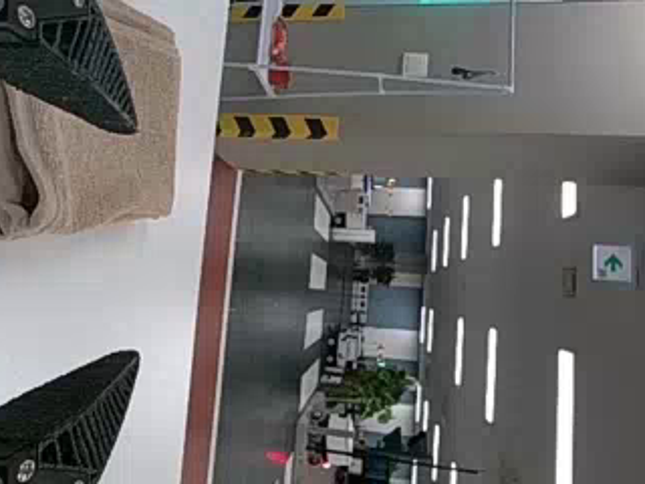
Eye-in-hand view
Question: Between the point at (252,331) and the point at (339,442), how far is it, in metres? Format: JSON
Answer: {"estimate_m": 3.277}

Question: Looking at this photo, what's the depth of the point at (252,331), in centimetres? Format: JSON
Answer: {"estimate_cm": 393.9}

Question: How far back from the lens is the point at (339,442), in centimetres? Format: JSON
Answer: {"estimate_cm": 631.2}

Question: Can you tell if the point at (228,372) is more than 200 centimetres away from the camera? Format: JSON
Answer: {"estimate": true}

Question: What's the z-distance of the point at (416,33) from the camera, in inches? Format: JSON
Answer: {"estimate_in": 86.7}

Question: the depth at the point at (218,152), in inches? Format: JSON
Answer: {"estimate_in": 103.9}

